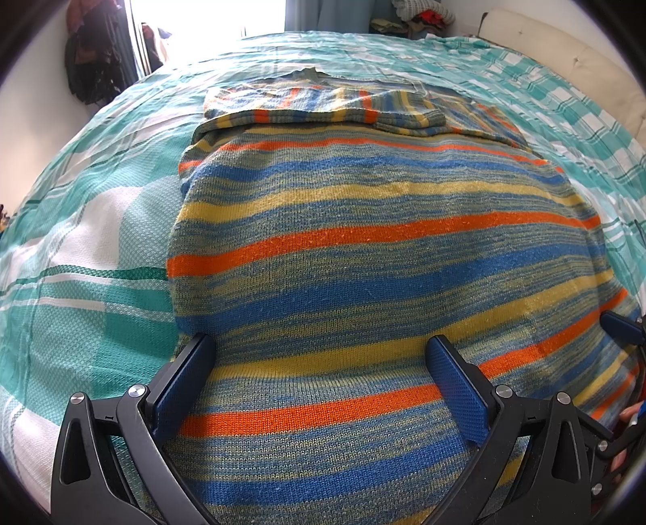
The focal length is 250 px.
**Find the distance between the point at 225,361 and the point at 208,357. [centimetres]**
0.8

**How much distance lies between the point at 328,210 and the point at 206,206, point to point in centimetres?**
5.9

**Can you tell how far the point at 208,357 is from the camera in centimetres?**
8.9

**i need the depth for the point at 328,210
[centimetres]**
11.3

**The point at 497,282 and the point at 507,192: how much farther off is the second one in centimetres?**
2.6

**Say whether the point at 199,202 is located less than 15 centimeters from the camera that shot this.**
Yes

